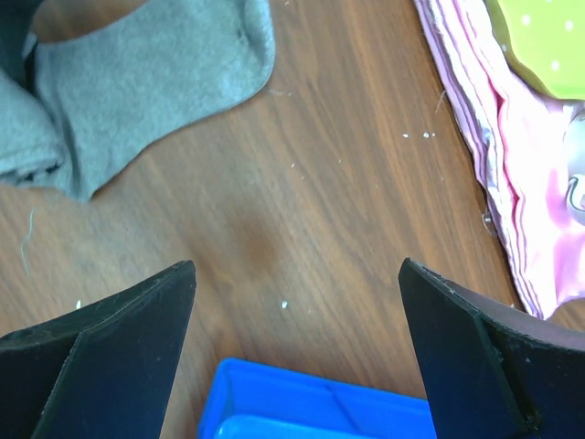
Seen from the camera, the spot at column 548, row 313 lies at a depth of 0.32m.
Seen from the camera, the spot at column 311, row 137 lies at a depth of 0.27m.
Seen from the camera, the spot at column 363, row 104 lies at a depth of 0.28m.
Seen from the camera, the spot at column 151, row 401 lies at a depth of 0.11m.
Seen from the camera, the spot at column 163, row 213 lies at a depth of 0.25m.
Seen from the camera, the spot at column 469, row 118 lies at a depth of 0.29m.
